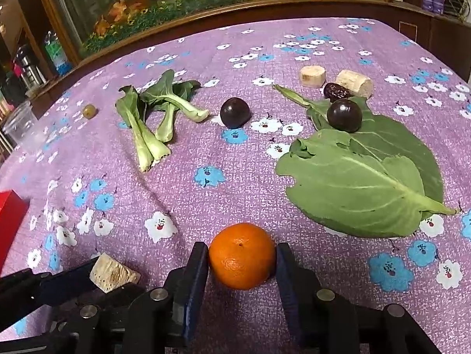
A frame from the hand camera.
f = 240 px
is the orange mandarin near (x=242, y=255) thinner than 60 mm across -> yep
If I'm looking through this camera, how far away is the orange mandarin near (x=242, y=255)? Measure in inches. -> 4.2 in
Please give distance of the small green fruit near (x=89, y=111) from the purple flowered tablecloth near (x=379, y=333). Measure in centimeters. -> 42.7 cm
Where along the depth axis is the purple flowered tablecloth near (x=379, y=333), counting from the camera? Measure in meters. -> 0.060 m
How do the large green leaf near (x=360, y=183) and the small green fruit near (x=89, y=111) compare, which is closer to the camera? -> the large green leaf
